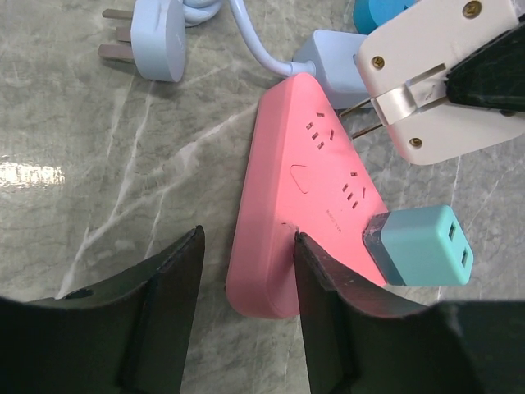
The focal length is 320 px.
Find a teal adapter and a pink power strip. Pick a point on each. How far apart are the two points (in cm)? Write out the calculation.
Teal adapter: at (418, 246), depth: about 16.7 cm
Pink power strip: at (308, 184), depth: about 16.7 cm
Offset in the image plane: about 6.6 cm
Depth offset = 16.7 - 16.7 = 0.0 cm
Straight-line distance = sqrt(offset in the image plane^2 + depth offset^2) = sqrt(6.6^2 + 0.0^2) = 6.6 cm
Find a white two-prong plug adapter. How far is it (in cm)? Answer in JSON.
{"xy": [153, 43], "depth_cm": 13.5}
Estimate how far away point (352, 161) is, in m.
0.197
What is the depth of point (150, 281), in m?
0.086
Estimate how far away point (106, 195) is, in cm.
15.3
